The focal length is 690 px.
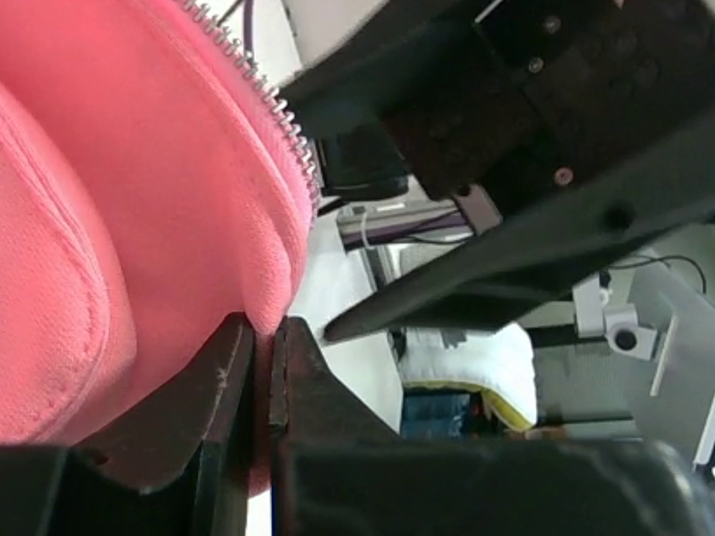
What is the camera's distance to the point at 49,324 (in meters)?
0.156

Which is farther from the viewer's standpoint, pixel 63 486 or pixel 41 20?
pixel 41 20

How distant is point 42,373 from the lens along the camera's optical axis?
154 mm

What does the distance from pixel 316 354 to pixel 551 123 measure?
126mm

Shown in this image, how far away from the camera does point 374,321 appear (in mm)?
191

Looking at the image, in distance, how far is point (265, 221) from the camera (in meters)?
0.145

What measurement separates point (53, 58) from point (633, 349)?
0.743 m

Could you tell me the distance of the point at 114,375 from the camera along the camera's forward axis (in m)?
0.159

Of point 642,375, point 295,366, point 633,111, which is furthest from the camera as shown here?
point 642,375

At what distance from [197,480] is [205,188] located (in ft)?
0.296

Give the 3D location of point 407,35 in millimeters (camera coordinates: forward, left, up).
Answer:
(196, -14, 66)

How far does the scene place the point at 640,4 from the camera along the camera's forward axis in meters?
0.192

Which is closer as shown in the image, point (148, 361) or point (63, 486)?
point (63, 486)

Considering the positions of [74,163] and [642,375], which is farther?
[642,375]

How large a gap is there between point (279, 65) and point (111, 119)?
21.63 inches

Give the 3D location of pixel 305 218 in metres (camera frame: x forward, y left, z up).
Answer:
(0.150, 0.012, 0.011)

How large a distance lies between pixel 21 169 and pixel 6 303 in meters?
0.033

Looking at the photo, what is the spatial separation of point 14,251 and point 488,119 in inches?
5.84

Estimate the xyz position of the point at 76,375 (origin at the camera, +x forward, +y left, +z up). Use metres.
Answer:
(0.154, 0.066, -0.025)

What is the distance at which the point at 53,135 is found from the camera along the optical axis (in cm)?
16.7

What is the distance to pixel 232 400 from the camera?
0.102m

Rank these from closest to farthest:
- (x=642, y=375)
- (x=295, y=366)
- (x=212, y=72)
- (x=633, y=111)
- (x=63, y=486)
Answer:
(x=63, y=486) → (x=295, y=366) → (x=212, y=72) → (x=633, y=111) → (x=642, y=375)

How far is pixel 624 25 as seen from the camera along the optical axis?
0.641ft
